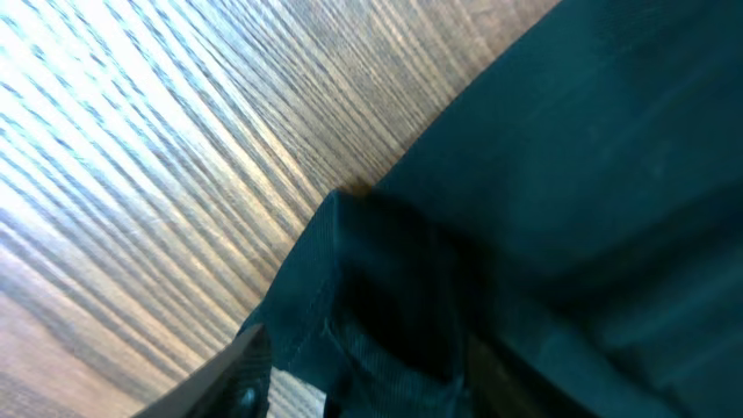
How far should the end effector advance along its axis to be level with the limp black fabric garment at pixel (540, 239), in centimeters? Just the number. 4.4
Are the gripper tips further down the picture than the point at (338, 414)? no
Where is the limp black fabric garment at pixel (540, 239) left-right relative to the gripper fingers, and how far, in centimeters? right by 6.0
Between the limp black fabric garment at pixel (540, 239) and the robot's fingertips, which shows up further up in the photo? the limp black fabric garment at pixel (540, 239)
